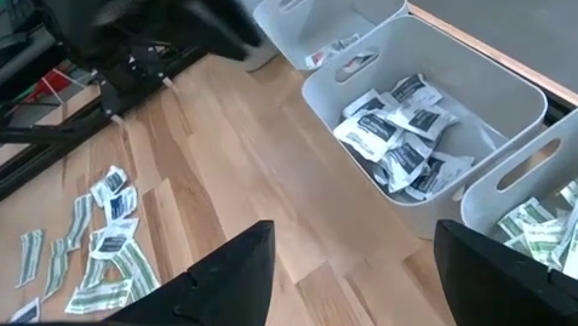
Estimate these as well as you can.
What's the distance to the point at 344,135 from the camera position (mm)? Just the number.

384

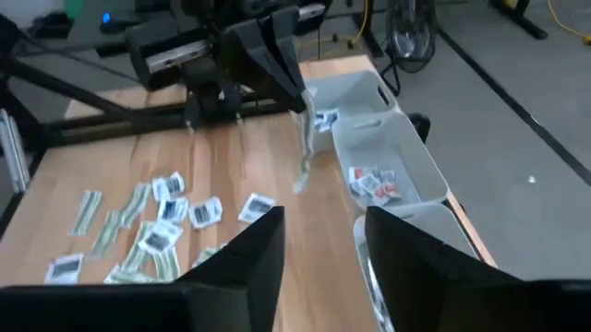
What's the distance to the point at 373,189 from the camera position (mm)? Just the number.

521

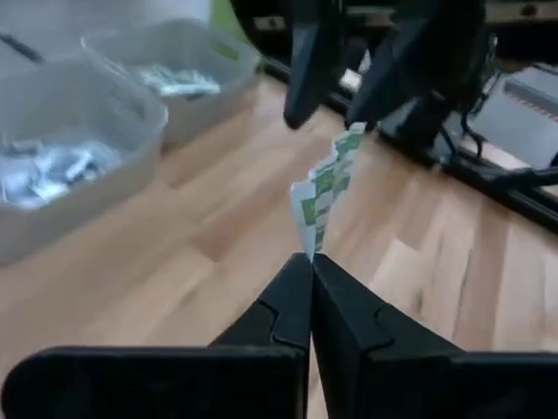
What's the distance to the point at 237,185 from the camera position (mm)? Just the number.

443

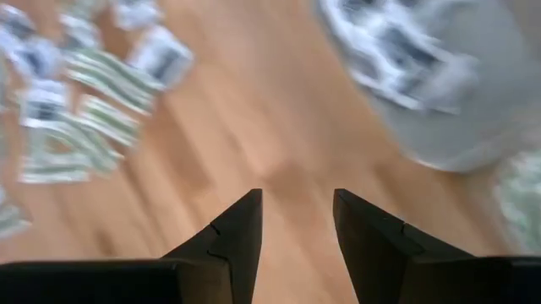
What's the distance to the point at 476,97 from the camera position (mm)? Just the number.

213

